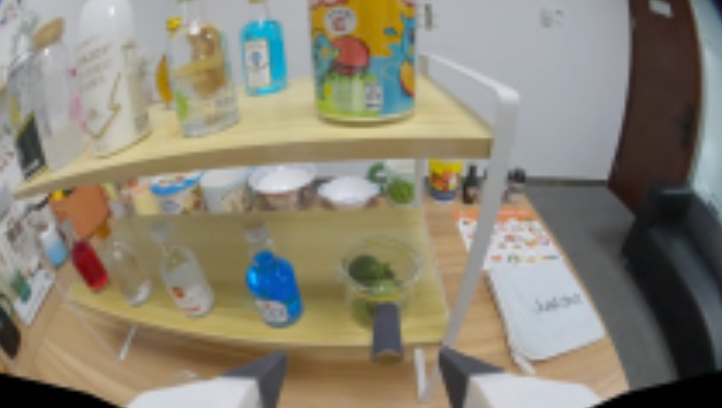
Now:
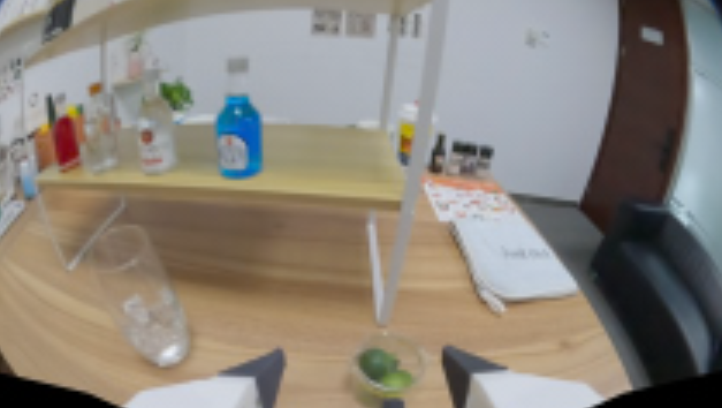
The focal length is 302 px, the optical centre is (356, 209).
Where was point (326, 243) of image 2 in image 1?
hidden
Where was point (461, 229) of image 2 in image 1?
[495, 281]
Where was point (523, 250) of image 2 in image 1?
[555, 299]
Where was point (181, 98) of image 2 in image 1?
hidden
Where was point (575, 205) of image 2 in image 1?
[603, 184]
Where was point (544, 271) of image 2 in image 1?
[574, 321]
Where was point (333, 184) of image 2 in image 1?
hidden
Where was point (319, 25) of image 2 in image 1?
hidden
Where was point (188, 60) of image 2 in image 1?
hidden
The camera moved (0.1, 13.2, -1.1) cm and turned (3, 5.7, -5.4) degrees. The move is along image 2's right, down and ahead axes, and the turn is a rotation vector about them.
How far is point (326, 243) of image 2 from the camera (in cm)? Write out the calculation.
Same point in image 1: hidden, so can't triangulate
Estimated depth ≈ 43.7 cm
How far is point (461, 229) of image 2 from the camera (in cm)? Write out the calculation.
Same point in image 1: (495, 281)
Lens distortion: too large to triangulate
Estimated depth ≈ 46.1 cm
